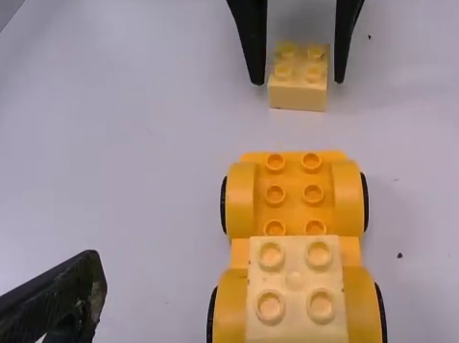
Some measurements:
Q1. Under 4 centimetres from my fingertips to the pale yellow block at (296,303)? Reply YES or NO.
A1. YES

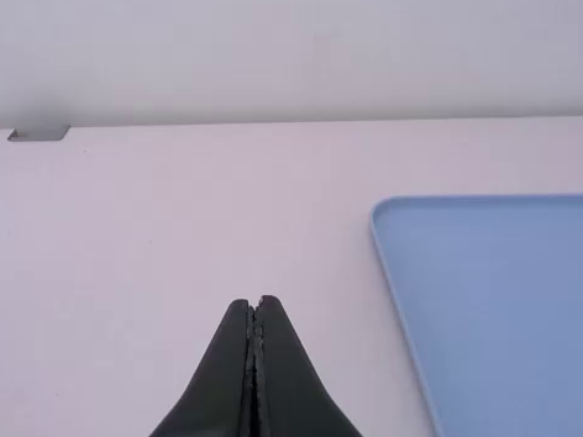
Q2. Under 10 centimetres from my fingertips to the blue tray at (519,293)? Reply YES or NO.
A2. NO

